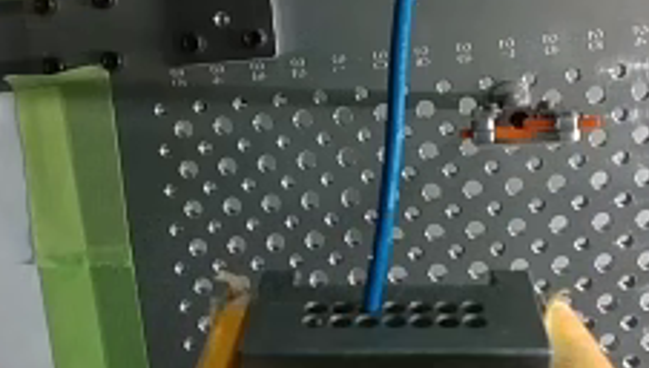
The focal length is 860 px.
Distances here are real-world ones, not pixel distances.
From the spot at pixel (162, 150) to the spot at pixel (489, 33) it is 7 inches.
From the viewpoint of this photo, the spot at pixel (162, 150) is 17 inches away.
In the real scene, the spot at pixel (302, 194) and the spot at pixel (492, 21) are separated by 5 inches, point to point.
In camera coordinates, the spot at pixel (489, 33) has a depth of 16 inches.
Relative to the camera, the spot at pixel (426, 119) sits at a depth of 16 inches.
The vector from the spot at pixel (44, 47) to the spot at pixel (426, 119) has a length of 8 inches.
